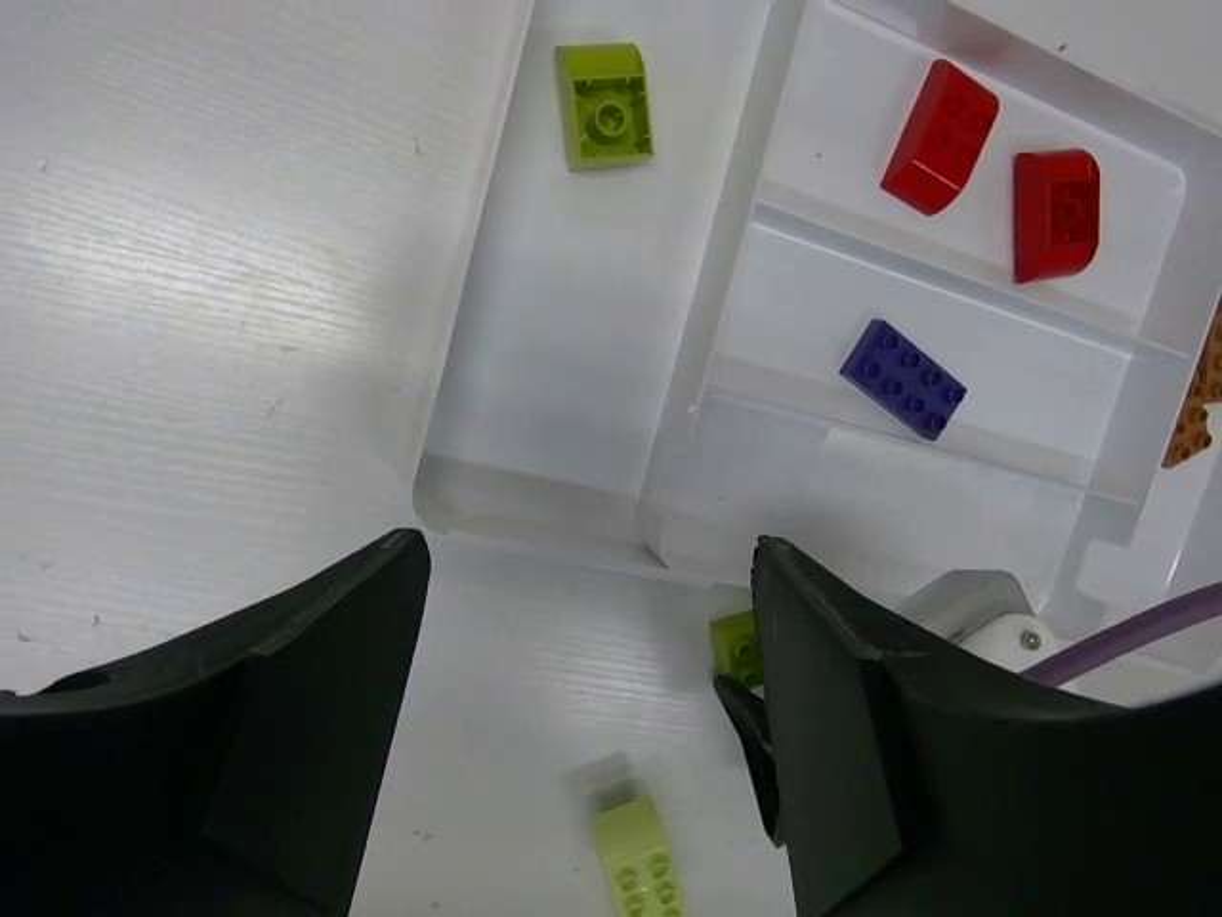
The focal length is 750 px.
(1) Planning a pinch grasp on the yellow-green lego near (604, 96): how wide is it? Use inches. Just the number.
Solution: 1.4
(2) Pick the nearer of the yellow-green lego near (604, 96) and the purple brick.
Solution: yellow-green lego
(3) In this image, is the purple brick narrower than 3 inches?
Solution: Yep.
